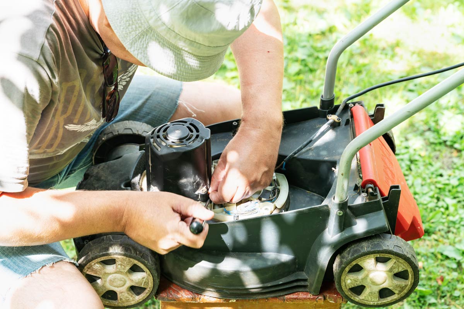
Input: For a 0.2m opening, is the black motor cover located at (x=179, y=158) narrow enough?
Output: yep
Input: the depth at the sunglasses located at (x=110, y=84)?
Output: ~132.5cm
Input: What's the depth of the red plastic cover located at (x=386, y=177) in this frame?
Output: ~132.4cm
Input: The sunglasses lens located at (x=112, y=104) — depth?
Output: ~138.8cm
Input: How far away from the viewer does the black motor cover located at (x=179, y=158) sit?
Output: ~125.7cm
